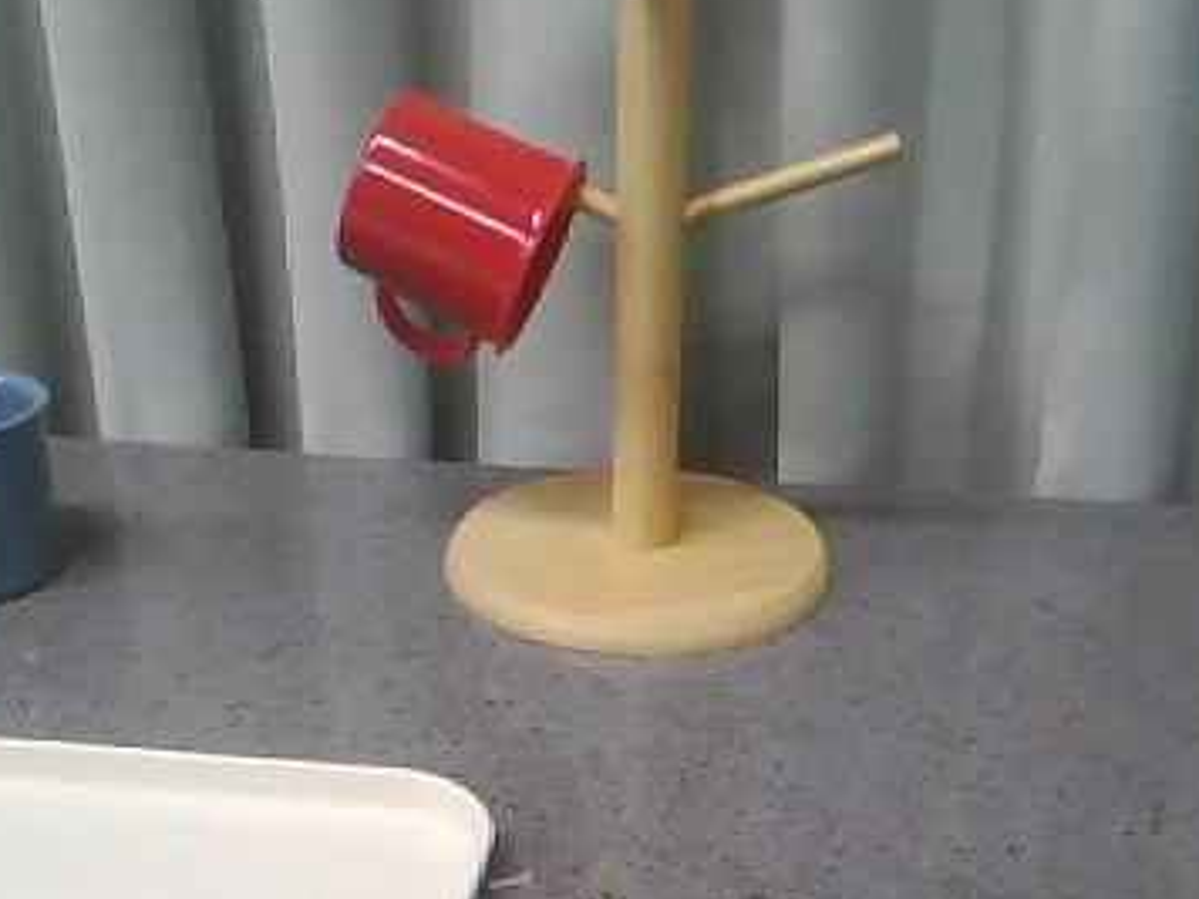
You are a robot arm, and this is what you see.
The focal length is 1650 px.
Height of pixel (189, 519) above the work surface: 0.000 m
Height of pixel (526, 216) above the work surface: 0.136 m
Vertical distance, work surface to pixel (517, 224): 0.134 m
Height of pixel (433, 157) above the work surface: 0.153 m
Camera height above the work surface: 0.279 m
